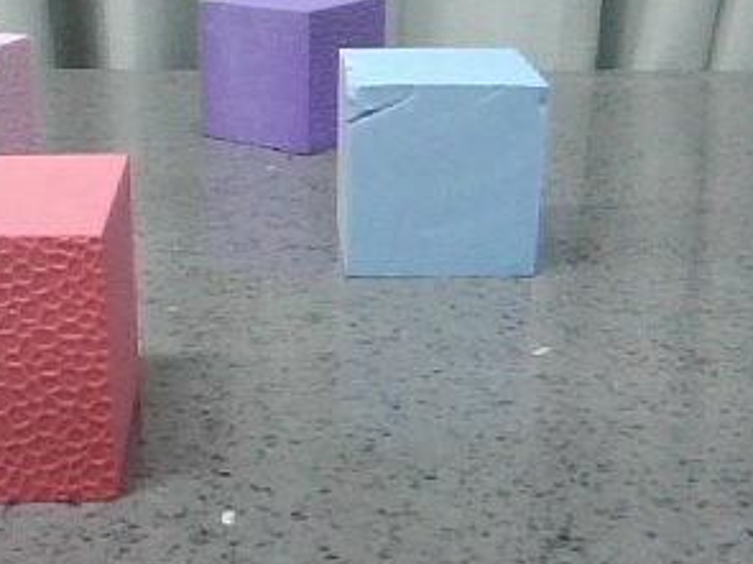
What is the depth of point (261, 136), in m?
0.54
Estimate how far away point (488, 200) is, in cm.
38.1
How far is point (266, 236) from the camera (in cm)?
55.5
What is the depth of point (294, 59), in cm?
51.6
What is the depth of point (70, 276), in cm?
24.7
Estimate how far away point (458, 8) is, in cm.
70.7
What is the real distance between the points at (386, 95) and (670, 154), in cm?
38.9
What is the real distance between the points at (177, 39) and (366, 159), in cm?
38.5
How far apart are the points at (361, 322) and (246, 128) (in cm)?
17.3
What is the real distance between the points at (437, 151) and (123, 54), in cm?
38.6
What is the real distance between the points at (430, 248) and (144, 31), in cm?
37.9
